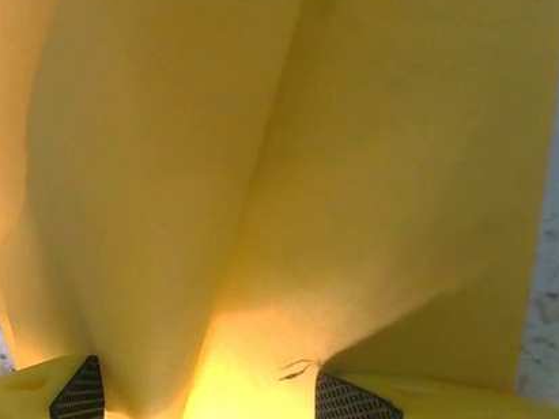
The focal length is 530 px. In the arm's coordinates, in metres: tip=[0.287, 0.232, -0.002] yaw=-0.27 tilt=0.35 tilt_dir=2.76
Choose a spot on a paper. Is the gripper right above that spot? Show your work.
Paper: at (280, 166)
Where the gripper would land: (228, 377)
Offset right in the image ≈ 0.008 m
Offset up in the image ≈ 0.042 m
Image right, in the arm's axes = (cos(yaw), sin(yaw)) = (cos(-0.27), sin(-0.27)) = (0.964, -0.267)
Image up, in the arm's axes = (-sin(yaw), cos(yaw)) = (0.267, 0.964)
Move = offset right × image right + offset up × image up = 0.008 × (0.964, -0.267) + 0.042 × (0.267, 0.964) = (0.019, 0.038) m
New position = tip + move = (0.287, 0.232) + (0.019, 0.038) = (0.306, 0.270) m
Length of the move = √(0.019² + 0.038²) = 0.042 m
Lined up (within 0.02 m)? 0.042 ≥ 0.02, so no
